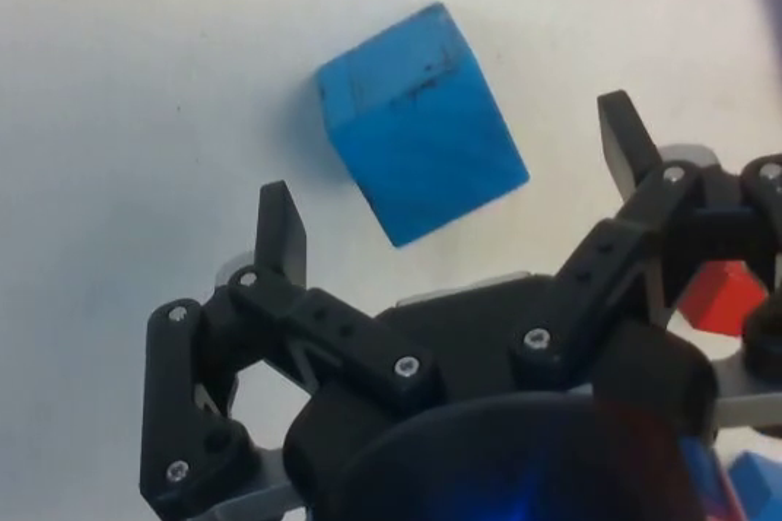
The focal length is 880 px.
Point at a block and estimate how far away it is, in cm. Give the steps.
Position in the image: (422, 123)
Edge pixels: (344, 163), (489, 88)
Size in pixels = √((489 − 344)² + (163 − 88)²) = 163 px
Actual size ≈ 4.6 cm
Distance from the camera = focal length × actual size / size in pixels = 880 × 4.6 / 163 = 24.8 cm
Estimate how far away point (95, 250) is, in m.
0.342
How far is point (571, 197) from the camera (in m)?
0.342
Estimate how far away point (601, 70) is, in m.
0.315
